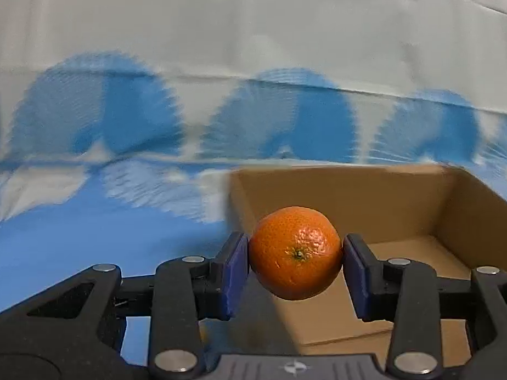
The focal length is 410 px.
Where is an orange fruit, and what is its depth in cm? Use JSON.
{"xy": [296, 253], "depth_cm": 14.2}
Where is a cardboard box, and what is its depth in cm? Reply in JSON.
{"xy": [435, 216], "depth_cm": 49.7}
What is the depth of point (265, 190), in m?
0.402
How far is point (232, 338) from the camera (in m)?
0.337
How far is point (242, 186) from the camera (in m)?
0.389
